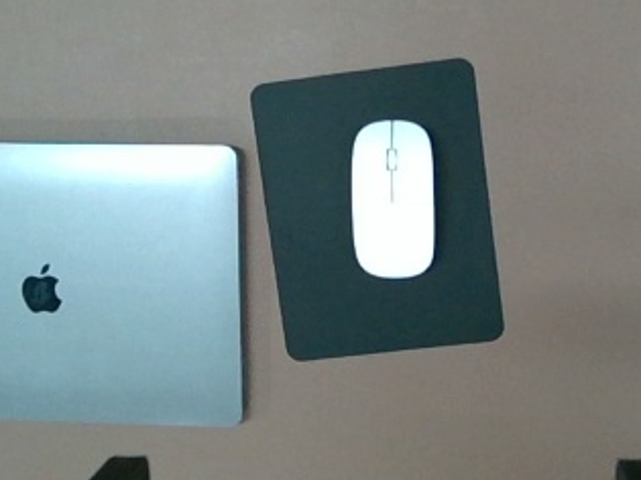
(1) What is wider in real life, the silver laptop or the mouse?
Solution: the silver laptop
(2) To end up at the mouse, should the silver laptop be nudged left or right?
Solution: right
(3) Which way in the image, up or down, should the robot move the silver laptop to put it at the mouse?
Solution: up
